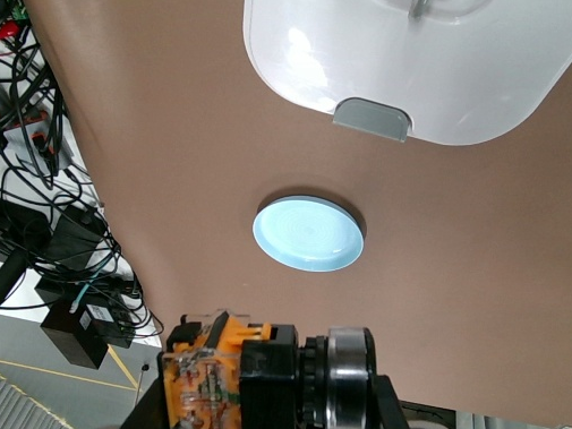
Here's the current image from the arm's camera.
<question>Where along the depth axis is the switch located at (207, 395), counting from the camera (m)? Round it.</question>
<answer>0.13m</answer>
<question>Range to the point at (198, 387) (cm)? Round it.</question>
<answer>13cm</answer>
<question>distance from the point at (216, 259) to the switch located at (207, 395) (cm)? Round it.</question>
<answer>74cm</answer>
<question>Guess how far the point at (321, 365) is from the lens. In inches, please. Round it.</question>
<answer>5in</answer>
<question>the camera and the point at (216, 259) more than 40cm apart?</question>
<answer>yep</answer>
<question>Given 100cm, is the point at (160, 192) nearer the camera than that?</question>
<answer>yep</answer>
